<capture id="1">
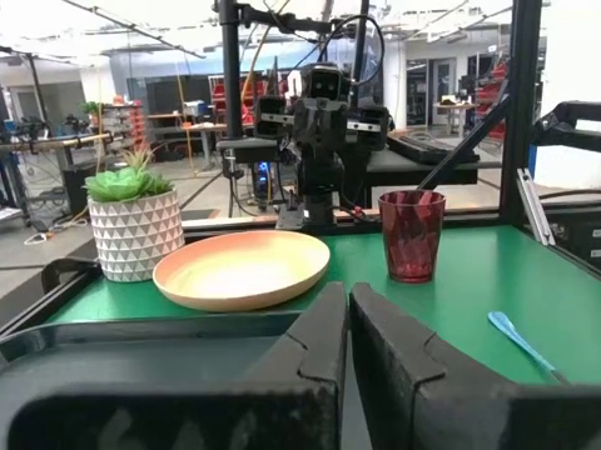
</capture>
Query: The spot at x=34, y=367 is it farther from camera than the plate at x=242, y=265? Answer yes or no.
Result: No.
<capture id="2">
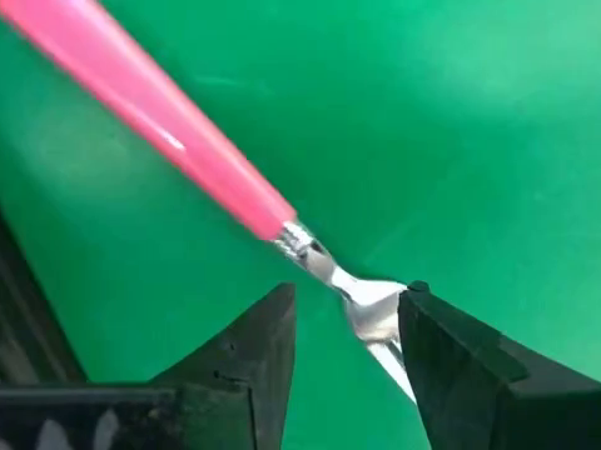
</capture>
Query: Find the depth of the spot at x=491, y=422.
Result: Around 6.0 centimeters.
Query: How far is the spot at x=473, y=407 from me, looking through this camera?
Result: Around 6.5 centimeters.
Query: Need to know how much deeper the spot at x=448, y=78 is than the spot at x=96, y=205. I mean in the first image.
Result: Around 442.0 centimeters.
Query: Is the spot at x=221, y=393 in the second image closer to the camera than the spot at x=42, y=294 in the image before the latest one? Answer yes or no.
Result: Yes.
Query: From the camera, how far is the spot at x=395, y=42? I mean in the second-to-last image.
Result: Around 479.8 centimeters.
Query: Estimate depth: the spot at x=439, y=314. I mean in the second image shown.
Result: Around 8.3 centimeters.
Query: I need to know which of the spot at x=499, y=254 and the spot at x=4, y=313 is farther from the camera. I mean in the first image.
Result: The spot at x=499, y=254.
